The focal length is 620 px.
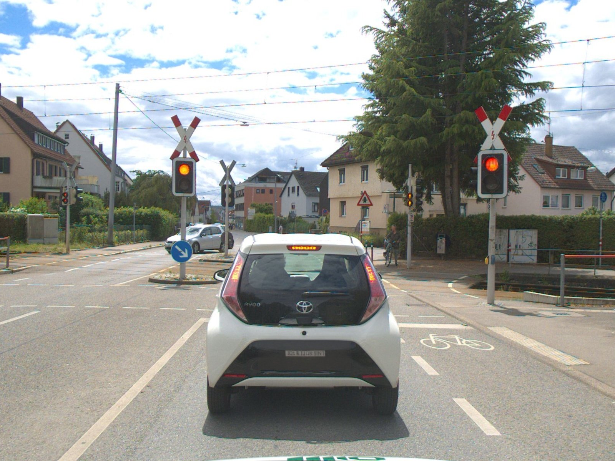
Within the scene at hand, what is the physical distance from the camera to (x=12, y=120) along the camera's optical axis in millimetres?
55831

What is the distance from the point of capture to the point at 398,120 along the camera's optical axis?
89.9 ft

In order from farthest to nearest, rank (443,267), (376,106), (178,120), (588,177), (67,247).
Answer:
(588,177), (67,247), (376,106), (443,267), (178,120)

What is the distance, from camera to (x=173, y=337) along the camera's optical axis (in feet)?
28.8

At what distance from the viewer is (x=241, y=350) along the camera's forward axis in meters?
4.89

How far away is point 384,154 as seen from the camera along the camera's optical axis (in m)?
27.7

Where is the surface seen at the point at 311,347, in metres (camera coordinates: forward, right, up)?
(4.95, 0.03, -0.89)

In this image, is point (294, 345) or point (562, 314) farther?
point (562, 314)

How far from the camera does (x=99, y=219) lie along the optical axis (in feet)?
175

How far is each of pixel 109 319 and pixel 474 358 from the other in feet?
19.4

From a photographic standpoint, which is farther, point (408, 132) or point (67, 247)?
point (67, 247)

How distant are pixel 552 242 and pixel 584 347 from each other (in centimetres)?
1915

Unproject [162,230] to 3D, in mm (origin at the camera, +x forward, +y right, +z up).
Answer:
(55672, -13012, -25)

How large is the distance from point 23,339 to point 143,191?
2524 inches

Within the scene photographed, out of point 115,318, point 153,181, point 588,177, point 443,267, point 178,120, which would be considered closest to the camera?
point 115,318

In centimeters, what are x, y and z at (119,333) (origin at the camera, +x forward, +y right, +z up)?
(889, -270, -141)

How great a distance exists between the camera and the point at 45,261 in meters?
24.6

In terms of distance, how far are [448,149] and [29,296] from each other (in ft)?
64.9

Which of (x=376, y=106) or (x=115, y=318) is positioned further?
(x=376, y=106)

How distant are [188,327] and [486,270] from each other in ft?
56.3

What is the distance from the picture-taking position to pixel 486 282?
21.8 metres

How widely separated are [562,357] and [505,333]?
1.97m

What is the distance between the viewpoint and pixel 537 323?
410 inches
